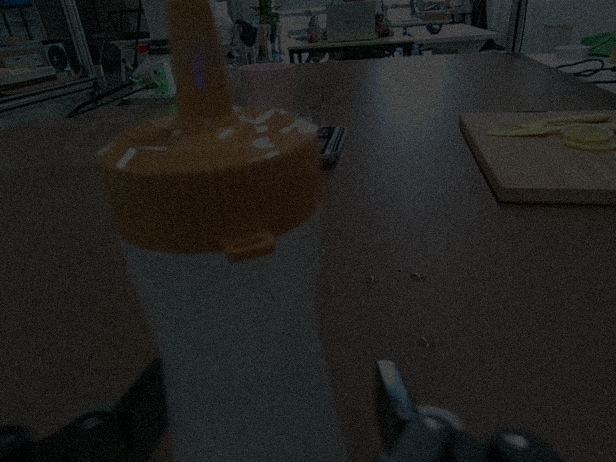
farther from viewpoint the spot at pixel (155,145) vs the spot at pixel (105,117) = the spot at pixel (105,117)
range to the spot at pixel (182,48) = 86 millimeters
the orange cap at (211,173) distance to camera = 78 millimeters
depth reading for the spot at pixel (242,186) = 82 millimeters
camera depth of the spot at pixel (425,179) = 484 millimeters
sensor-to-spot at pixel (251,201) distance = 84 millimeters
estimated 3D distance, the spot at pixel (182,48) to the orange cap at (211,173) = 30 millimeters
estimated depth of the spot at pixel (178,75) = 89 millimeters
